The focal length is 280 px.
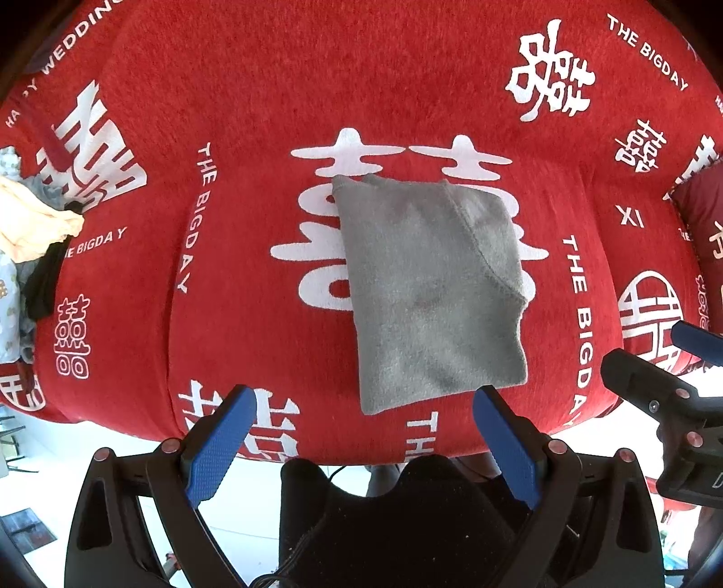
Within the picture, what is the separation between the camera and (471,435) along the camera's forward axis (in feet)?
1.078

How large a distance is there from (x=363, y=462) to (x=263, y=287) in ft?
0.900

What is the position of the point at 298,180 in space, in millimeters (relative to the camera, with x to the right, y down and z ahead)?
(-102, -196, 388)

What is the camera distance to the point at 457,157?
1.304 ft

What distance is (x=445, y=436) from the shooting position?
0.328 metres

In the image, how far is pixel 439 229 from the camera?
11.75 inches

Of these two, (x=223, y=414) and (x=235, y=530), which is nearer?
(x=223, y=414)

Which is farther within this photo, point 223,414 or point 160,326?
point 160,326

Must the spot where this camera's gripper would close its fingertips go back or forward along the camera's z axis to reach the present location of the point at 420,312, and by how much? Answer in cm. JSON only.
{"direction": "forward", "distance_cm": 15.0}

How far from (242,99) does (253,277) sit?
275mm

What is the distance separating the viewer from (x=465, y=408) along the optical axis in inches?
12.68

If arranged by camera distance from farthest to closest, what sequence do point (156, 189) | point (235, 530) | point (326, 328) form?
point (235, 530), point (156, 189), point (326, 328)

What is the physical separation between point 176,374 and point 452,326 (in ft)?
1.278

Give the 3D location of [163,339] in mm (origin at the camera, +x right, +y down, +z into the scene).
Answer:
(-315, 49, 353)

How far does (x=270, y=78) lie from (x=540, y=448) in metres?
0.460

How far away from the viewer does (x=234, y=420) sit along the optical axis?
9.4 centimetres

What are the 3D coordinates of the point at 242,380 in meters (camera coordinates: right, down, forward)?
(-0.159, 0.095, 0.329)

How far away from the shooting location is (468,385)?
0.284 metres

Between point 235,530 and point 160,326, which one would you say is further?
point 235,530

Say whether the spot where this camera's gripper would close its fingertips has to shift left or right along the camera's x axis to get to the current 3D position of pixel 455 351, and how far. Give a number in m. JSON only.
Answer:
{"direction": "right", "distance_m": 0.097}

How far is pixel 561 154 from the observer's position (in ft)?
1.275

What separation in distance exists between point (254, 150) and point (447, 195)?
32.8 centimetres

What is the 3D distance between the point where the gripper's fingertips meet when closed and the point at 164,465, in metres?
0.096

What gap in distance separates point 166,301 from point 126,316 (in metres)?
0.094

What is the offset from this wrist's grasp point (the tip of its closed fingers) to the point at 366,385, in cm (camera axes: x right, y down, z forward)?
(0.2, 4.5, 14.8)

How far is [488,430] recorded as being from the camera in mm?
96

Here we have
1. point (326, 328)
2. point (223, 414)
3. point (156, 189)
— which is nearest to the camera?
point (223, 414)
